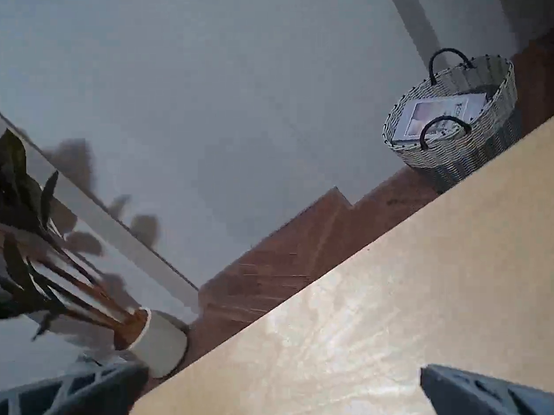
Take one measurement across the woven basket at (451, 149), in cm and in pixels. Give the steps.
Actual size ≈ 41.4 cm
Edge pixels: (415, 168), (507, 59)
Size in pixels = √((507 − 415)² + (168 − 59)²) = 143 px
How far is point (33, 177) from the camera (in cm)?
147.4
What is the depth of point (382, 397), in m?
0.258
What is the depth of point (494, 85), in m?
1.216
